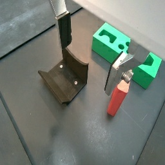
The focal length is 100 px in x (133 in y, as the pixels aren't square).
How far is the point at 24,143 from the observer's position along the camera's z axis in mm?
260

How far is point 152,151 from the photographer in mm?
236

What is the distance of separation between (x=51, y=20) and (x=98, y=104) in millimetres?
397

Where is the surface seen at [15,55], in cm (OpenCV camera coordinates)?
(-25.9, -8.0, 39.4)

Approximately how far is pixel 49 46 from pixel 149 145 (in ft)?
1.384

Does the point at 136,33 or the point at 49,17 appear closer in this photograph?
the point at 136,33

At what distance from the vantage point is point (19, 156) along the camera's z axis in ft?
0.753

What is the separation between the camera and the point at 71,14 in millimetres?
534

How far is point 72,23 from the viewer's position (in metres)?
0.499

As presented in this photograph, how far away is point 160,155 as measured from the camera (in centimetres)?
22.2

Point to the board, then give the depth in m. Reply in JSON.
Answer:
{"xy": [111, 46], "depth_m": 0.353}

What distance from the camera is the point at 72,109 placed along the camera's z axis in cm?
30.3

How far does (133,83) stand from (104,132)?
0.560 ft

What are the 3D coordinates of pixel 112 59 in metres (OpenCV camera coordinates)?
(0.118, -0.063, 0.371)

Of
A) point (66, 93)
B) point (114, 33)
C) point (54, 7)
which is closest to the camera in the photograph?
point (54, 7)

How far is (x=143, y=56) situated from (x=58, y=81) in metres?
0.284

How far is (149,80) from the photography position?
0.312 m

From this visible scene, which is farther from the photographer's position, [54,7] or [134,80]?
[134,80]

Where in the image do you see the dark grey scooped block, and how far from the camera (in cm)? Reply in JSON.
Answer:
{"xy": [65, 79], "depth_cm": 34.2}
